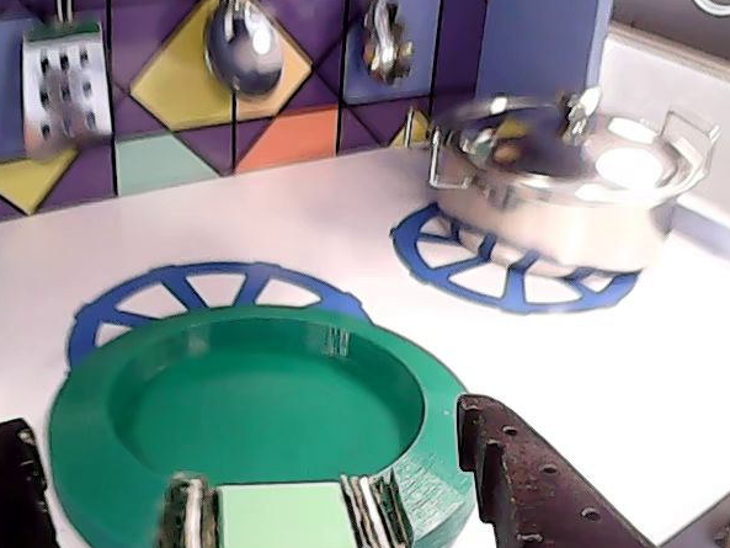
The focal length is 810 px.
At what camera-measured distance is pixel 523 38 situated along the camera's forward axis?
0.404 m

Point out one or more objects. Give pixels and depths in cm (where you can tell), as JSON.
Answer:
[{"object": "white counter", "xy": [334, 237], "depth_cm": 34.4}, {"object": "green lid", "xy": [272, 397]}, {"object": "steel pot", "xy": [555, 181], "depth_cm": 29.7}]

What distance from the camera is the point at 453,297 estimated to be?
30.7cm

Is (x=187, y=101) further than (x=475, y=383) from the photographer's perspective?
Yes

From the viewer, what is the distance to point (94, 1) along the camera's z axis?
0.305 meters

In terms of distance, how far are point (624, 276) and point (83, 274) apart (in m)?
0.215

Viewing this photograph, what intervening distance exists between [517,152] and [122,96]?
164mm

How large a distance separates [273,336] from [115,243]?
0.116m

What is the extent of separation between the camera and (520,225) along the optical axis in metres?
0.309

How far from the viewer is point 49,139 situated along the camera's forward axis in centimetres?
31.3

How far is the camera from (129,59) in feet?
1.071

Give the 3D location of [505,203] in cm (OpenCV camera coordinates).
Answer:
(5.3, -2.7, 30.6)

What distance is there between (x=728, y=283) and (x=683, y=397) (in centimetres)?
10.5

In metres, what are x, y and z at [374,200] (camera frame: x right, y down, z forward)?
(0.005, -0.035, 0.381)

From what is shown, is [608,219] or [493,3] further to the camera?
[493,3]

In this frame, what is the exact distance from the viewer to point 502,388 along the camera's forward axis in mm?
256

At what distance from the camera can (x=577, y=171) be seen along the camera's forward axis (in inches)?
11.92
